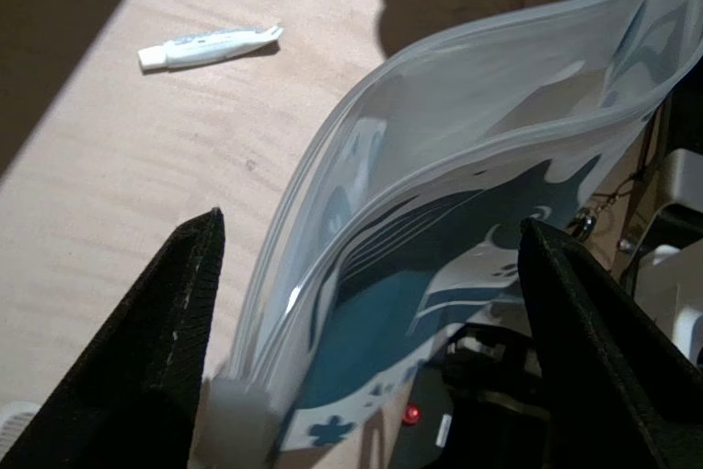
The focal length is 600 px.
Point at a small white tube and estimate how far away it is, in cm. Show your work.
Position in the image: (208, 47)
Opposite edges: (139, 62), (282, 33)
Size in pixels = sqrt((282 - 139)^2 + (62 - 33)^2) = 146 px
Actual size ≈ 7.2 cm
Distance from the camera = focal length * actual size / size in pixels = 600 * 7.2 / 146 = 29.6 cm
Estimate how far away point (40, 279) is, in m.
0.25
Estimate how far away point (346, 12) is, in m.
0.33
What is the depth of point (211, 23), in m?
0.31
